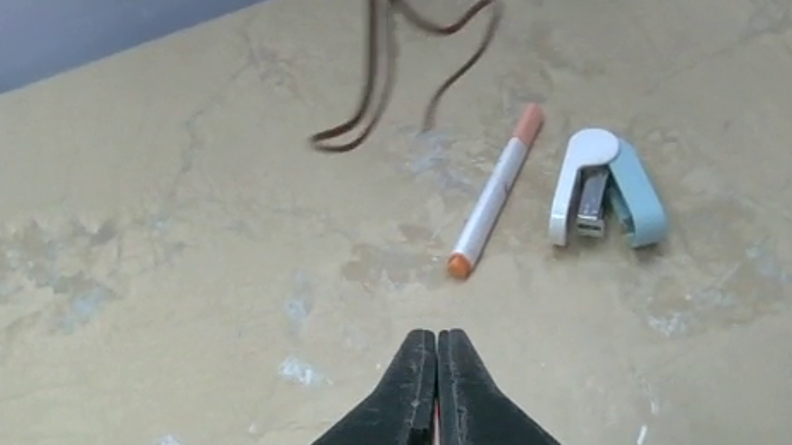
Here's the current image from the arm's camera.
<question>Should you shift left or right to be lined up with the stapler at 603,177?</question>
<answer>right</answer>
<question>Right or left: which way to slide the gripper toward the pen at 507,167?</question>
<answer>right</answer>
